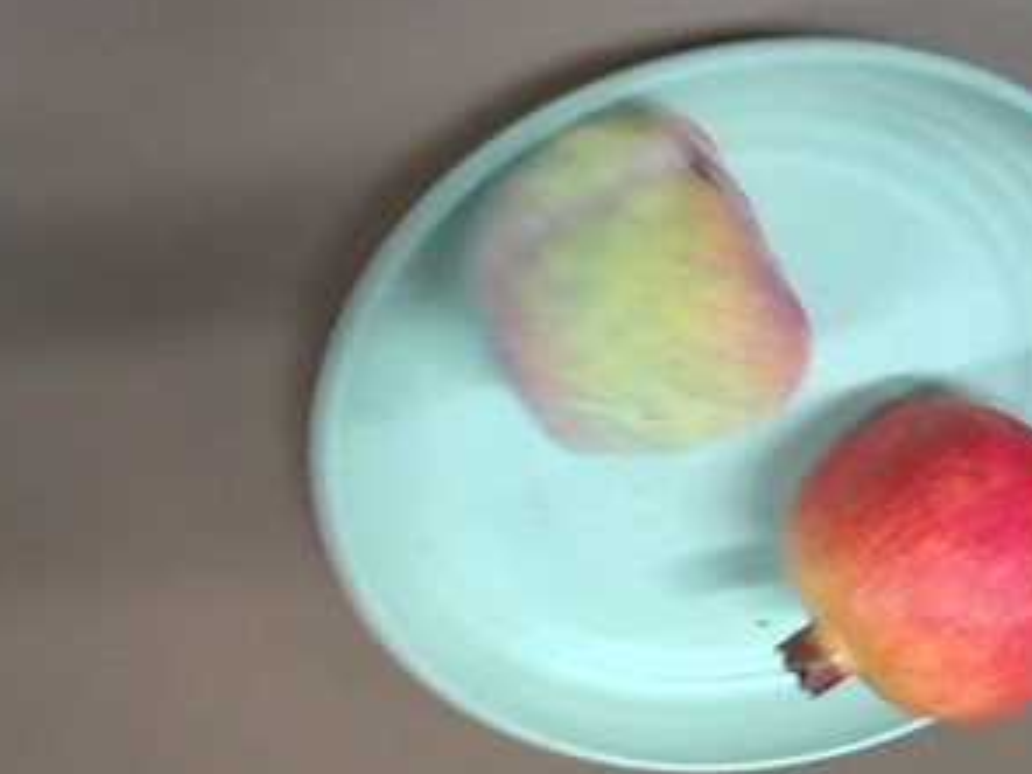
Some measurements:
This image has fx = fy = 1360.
- If a person described the apple as being to the left of the fruit at column 638, row 281 here, did they make an error?
A: no
B: yes
- B
- If the arm swaps the places of the apple and the fruit at column 638, row 281, which way does the apple travel in the image, right or left?
A: left
B: right
- A
